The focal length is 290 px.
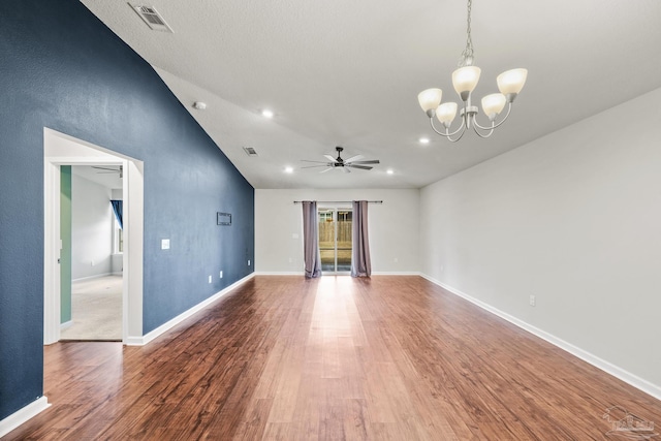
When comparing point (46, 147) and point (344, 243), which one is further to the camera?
point (344, 243)

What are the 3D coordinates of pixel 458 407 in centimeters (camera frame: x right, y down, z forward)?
(92, 135, 209)

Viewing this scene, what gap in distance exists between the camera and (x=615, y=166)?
2.60 metres

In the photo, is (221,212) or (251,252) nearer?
(221,212)

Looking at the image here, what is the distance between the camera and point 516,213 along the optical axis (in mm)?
3908

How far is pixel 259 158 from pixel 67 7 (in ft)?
11.8

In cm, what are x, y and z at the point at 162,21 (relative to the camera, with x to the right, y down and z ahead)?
(-145, -172, 251)

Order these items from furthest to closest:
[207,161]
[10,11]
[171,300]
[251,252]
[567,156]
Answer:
1. [251,252]
2. [207,161]
3. [171,300]
4. [567,156]
5. [10,11]

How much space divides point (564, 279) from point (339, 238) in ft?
18.1

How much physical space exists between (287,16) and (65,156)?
3055 millimetres

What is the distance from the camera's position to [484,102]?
5.74 ft

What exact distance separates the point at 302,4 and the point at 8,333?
9.65 ft

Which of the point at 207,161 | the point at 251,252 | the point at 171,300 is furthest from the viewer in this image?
the point at 251,252

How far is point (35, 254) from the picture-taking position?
6.69 feet

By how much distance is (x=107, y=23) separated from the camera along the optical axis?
106 inches

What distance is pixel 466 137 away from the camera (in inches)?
160

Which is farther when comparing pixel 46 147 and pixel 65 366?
pixel 46 147

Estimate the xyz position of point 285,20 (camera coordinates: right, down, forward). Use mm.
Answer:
(-349, -1559, 2254)

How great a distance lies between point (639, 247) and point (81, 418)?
441 cm

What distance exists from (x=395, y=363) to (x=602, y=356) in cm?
190

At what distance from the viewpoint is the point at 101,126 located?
8.69 ft

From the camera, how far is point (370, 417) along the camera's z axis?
1985 millimetres

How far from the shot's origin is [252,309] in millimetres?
4574
